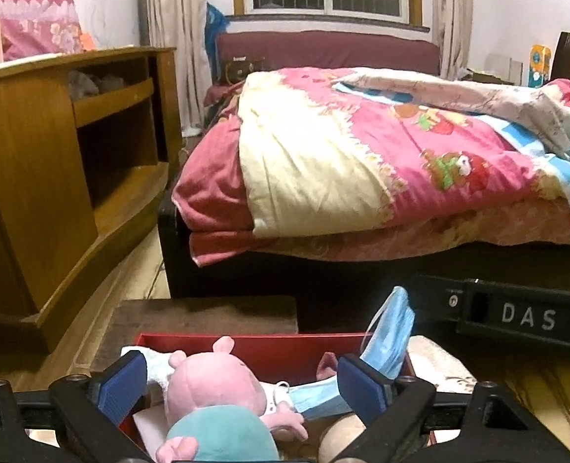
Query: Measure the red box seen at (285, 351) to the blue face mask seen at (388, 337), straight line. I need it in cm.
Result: It comes to 10.9 cm.
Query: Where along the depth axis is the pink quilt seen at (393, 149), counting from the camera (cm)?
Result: It's roughly 49.8 cm from the lens.
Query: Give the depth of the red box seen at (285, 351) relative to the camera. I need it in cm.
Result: I'd estimate 36.8 cm.
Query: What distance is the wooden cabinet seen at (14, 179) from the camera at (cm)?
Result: Estimated at 56.3 cm.
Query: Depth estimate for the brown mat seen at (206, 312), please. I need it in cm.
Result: Estimated at 50.4 cm.
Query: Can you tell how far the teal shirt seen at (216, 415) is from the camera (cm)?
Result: Its depth is about 20.1 cm.
